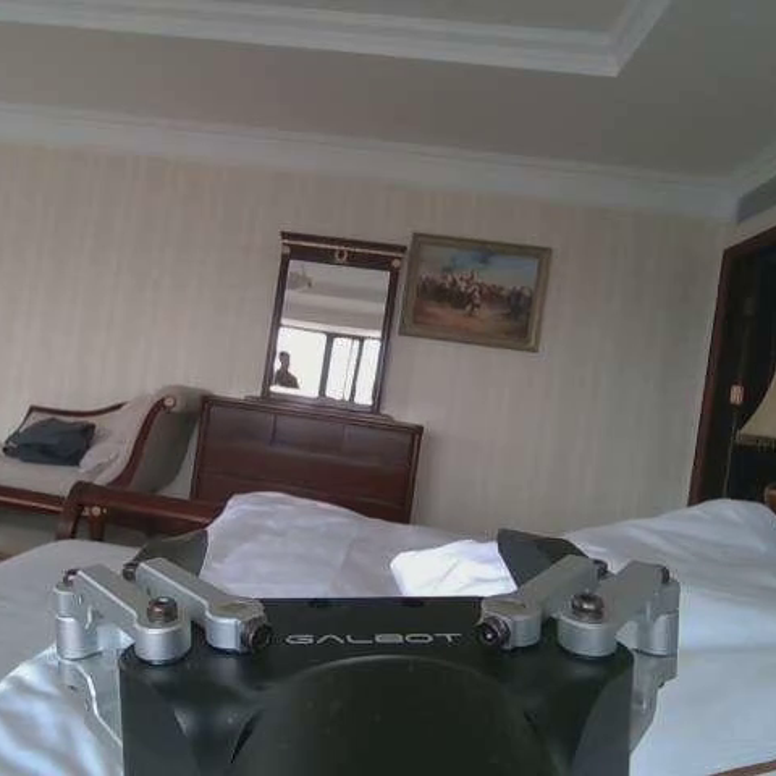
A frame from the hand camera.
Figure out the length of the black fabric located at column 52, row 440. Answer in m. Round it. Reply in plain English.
Taking its longest dimension, the black fabric located at column 52, row 440 measures about 0.4 m.
